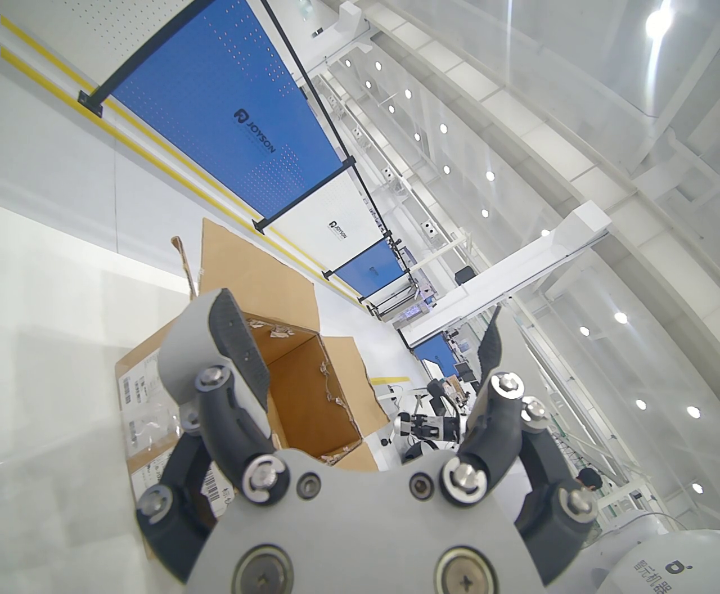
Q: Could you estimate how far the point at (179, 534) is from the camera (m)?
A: 0.062 meters.
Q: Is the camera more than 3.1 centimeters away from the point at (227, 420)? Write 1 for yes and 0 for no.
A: 1
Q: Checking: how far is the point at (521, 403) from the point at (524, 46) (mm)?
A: 6702 millimeters.
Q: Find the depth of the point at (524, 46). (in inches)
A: 169.6 inches.
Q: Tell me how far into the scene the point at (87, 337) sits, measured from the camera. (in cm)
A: 33.0 centimeters.
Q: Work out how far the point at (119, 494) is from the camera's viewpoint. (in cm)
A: 27.1 centimeters.
